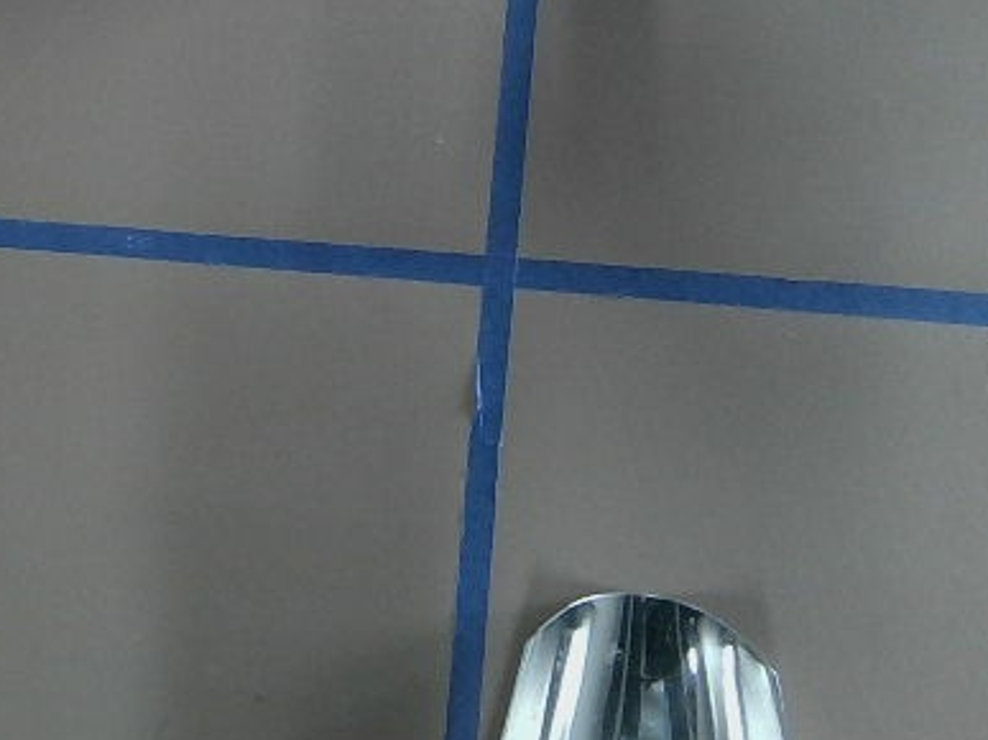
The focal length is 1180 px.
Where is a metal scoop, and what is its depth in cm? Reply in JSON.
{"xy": [642, 731], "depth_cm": 33.4}
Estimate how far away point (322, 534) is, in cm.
37.2
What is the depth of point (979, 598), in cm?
34.6
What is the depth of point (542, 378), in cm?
37.1
